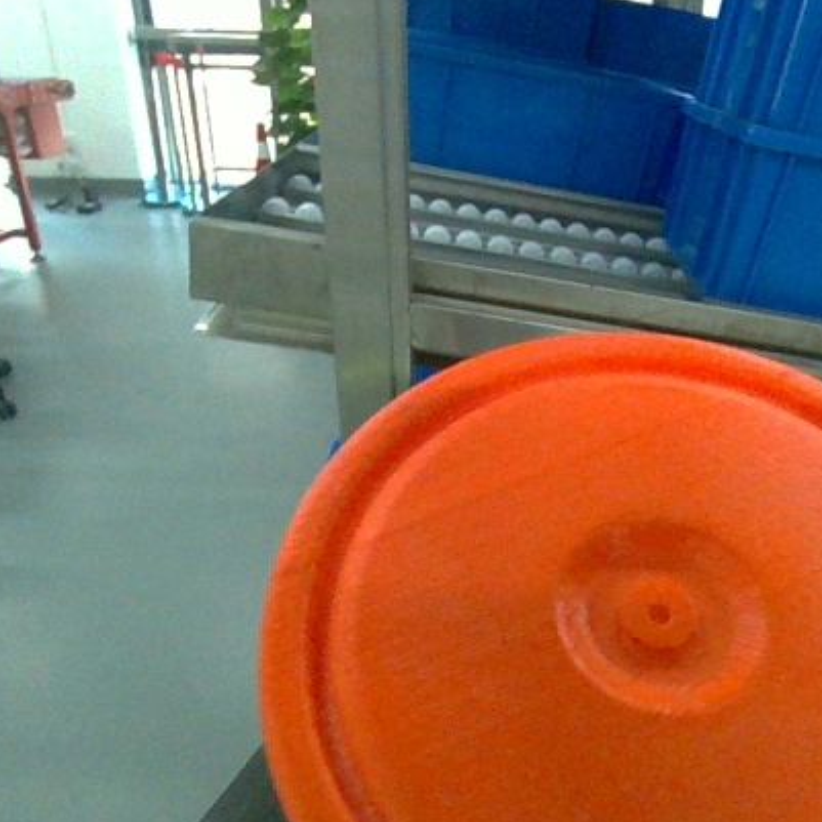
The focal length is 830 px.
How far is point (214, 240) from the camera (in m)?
0.712
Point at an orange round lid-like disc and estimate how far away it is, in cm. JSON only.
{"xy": [671, 659], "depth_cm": 7.2}
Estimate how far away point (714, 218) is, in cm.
81.5
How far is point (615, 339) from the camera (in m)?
0.072
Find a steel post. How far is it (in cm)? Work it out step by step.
Location: (361, 187)
Endpoints: (324, 209), (408, 207)
Span in the image = √((408 - 324)² + (209 - 207)²) = 84 px
Actual span ≈ 6.6 cm
Depth = focal length × actual span / span in the image = 830 × 6.6 / 84 = 65.2 cm
